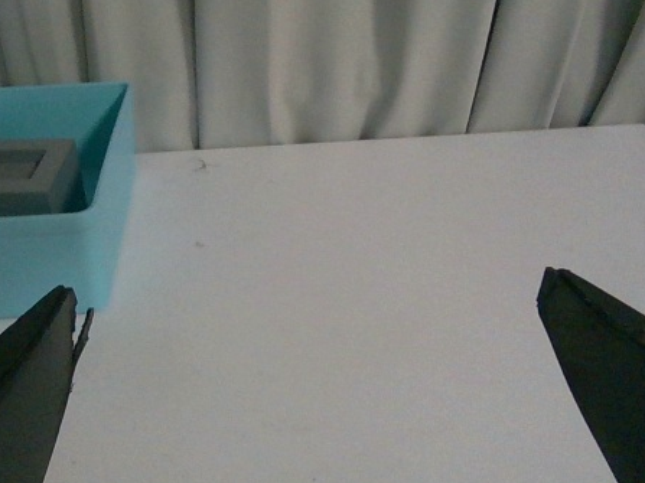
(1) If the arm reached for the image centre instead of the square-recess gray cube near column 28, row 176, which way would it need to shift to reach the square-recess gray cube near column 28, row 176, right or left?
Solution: left
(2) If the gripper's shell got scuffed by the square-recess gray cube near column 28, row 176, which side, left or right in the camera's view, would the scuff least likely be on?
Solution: right
